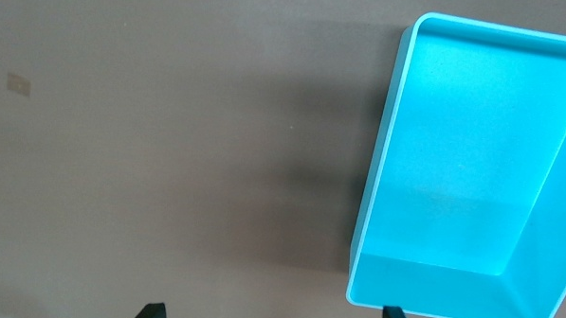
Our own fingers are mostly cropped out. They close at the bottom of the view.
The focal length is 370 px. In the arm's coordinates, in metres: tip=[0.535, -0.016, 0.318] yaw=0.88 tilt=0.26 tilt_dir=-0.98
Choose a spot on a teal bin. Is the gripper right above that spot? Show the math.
Teal bin: pixel (480, 220)
Going straight down, the gripper lands at: (310, 138)
Gap right in the picture ~ 0.227 m
Gap up in the picture ~ -0.110 m
Picture right, in the arm's axes = (cos(yaw), sin(yaw)) = (cos(0.88), sin(0.88)) = (0.637, 0.771)
Picture up, in the arm's axes = (-sin(yaw), cos(yaw)) = (-0.771, 0.637)
Move = gap right * picture right + gap up * picture up = 0.227 * (0.637, 0.771) + (-0.110) * (-0.771, 0.637) = (0.229, 0.105) m
Target = tip + move = (0.535, -0.016) + (0.229, 0.105) = (0.764, 0.089) m
Length of the move = sqrt(0.229**2 + 0.105**2) = 0.252 m
Lined up (within 0.02 m)? 0.252 >= 0.02, so no
